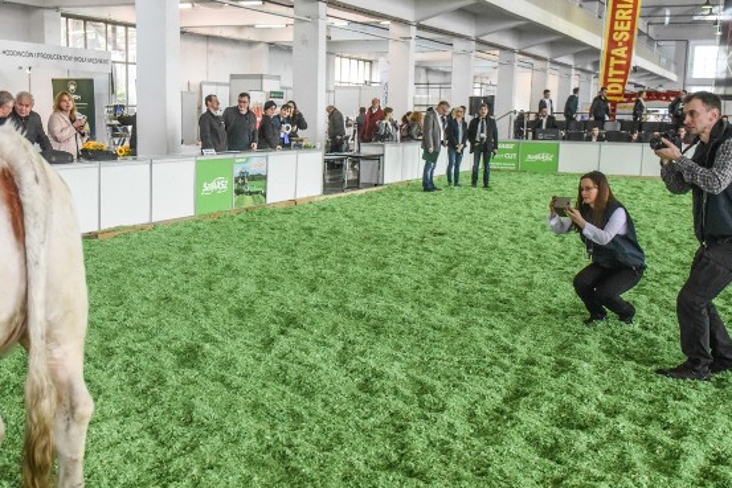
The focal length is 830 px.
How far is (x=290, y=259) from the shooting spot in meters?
8.91

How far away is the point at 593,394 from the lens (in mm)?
4904

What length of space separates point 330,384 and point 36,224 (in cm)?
261

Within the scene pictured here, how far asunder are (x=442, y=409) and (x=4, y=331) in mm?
2573

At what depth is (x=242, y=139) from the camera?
576 inches

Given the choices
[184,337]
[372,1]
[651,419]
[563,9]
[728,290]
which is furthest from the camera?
[563,9]

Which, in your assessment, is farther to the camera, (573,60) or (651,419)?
(573,60)

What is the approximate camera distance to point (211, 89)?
27002 millimetres

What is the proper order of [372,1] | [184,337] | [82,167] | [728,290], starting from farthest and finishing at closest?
[372,1]
[82,167]
[728,290]
[184,337]

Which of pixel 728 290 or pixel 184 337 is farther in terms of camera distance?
pixel 728 290

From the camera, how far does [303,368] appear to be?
5.15 metres

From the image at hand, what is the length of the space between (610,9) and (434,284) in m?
17.0

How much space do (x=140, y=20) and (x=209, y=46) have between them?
19115mm

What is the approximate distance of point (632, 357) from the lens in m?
5.76

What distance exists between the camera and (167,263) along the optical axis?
8.43 m

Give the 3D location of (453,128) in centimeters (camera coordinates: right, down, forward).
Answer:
(174, -231, 1714)

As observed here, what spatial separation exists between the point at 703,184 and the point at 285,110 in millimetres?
14889

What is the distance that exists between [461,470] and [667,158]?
8.09ft

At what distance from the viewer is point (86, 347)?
5.36 m

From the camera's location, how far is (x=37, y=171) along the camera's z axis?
2.62 metres

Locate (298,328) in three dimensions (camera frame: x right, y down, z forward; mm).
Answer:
(-498, 623, 6081)

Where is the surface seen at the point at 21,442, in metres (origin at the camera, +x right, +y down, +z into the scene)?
(-1.64, 0.95, 3.81)

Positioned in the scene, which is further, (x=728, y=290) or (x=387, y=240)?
(x=387, y=240)
